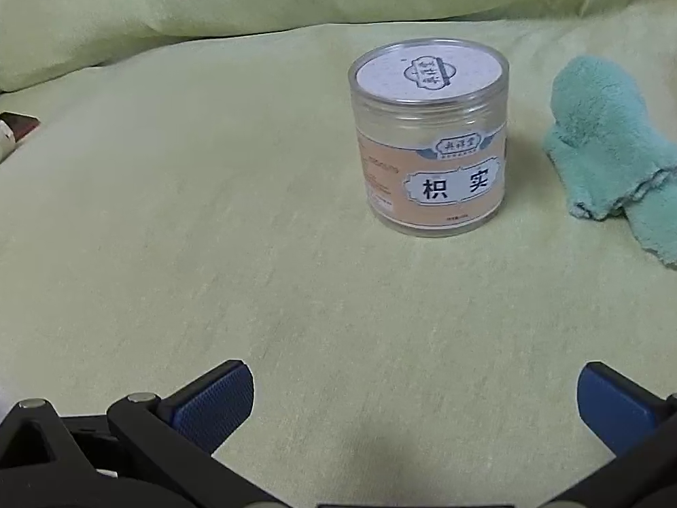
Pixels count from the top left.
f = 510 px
Determine the physical width of the container. I need it in millimeters. Answer: Probably around 77 millimeters.
The teal cloth or the container, which one's closer? Answer: The container, I think.
